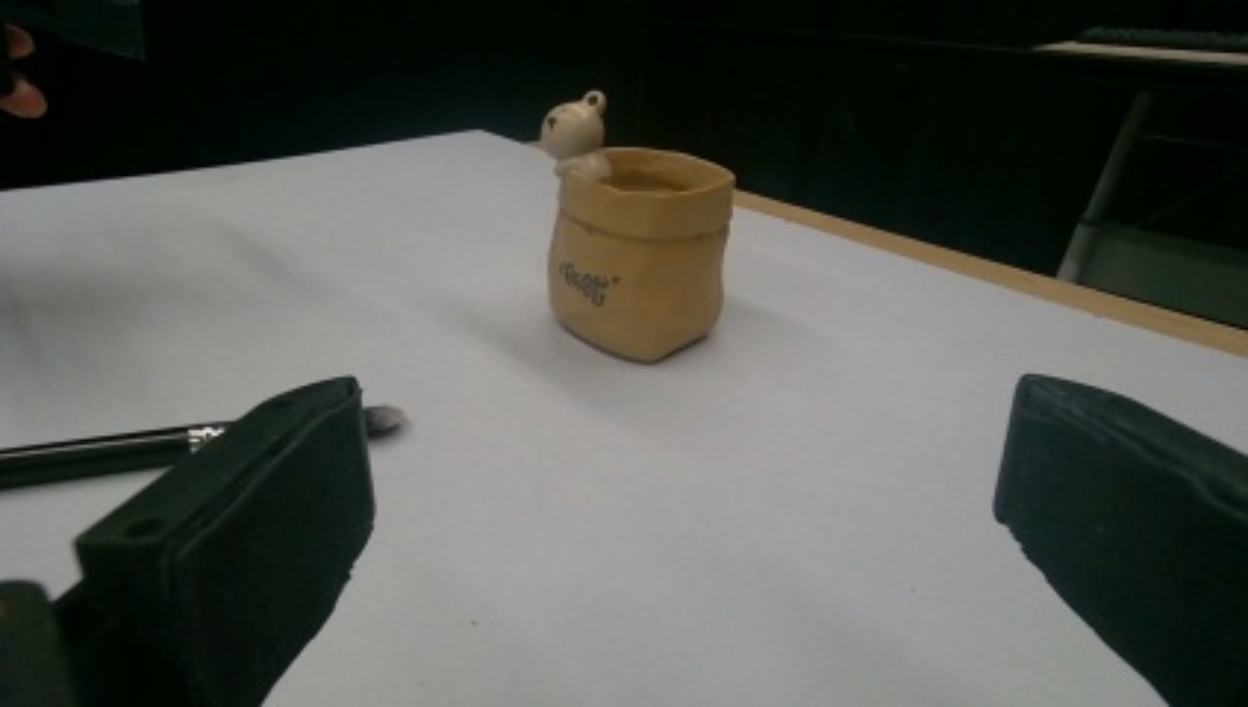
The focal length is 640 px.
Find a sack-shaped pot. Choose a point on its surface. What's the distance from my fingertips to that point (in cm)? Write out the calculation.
Where the fingertips would meet: at (673, 390), depth: about 11.2 cm
Sack-shaped pot: at (640, 243), depth: about 26.1 cm
Forward = object depth - fingertip depth = 26.1 - 11.2 = 14.9 cm
Right of the fingertips: about -0.2 cm
Down from the fingertips: about -5.1 cm
Straight-line distance = sqrt(forward^2 + right^2 + down^2) = sqrt(14.9^2 + (-0.2)^2 + (-5.1)^2) = 15.7 cm
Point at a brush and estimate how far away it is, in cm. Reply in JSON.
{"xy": [48, 463], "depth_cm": 20.7}
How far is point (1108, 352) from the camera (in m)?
0.320
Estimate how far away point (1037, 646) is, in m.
0.172
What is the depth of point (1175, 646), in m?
0.064
